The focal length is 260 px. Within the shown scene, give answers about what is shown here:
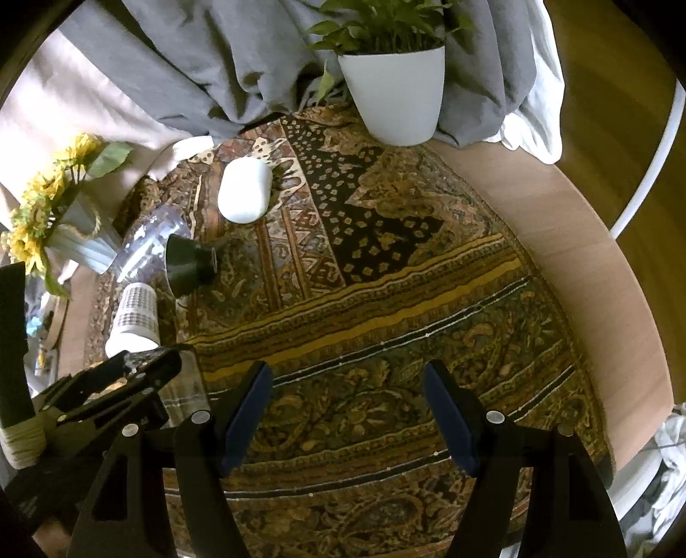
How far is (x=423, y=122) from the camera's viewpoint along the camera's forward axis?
0.30m

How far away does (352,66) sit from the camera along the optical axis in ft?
0.75

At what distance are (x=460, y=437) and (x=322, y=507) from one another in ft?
0.54

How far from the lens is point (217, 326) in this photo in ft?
0.84

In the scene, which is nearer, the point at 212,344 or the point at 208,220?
the point at 212,344

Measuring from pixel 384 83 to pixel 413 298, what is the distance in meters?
0.26

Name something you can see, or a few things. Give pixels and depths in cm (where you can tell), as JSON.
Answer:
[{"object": "glass", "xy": [185, 386]}, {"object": "green leafy plant", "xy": [395, 95], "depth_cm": 25.6}, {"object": "light wooden round table", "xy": [579, 258]}]

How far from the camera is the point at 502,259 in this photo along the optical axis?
9.08 inches

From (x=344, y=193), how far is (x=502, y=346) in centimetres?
24.6

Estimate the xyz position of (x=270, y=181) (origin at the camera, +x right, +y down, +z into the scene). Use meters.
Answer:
(-0.097, -0.143, 0.307)

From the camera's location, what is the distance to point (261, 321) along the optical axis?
0.25 metres

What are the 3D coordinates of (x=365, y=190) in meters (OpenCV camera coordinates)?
(0.022, -0.127, 0.306)

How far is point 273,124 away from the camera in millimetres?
413

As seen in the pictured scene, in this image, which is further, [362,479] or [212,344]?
[212,344]

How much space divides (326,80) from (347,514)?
0.45 metres

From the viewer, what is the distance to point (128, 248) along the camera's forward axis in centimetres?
26.7

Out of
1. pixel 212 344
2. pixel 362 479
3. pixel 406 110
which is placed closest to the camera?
pixel 362 479

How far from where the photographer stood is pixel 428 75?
0.746ft
